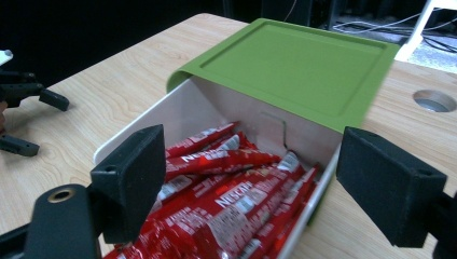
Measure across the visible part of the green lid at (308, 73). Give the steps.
Real size ~ 13.6 cm
Edge pixels: (209, 49), (376, 90)
Size in pixels = sqrt((376 - 209)**2 + (90 - 49)**2) = 172 px
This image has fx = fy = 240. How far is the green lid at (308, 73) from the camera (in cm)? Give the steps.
Depth = focal length * real size / size in pixels = 240 * 13.6 / 172 = 19.0 cm
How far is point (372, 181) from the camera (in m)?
0.07
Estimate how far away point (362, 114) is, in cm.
13.8
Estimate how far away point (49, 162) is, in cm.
30.8
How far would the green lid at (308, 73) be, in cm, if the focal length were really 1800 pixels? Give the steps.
Depth = focal length * real size / size in pixels = 1800 * 13.6 / 172 = 142.3 cm
